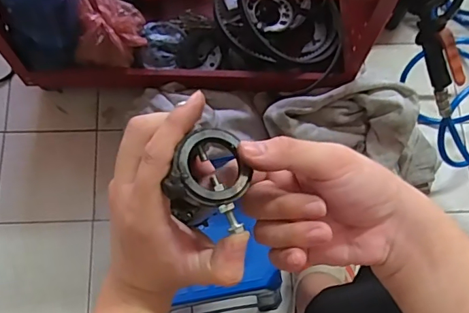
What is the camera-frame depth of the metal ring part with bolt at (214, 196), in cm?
28.8
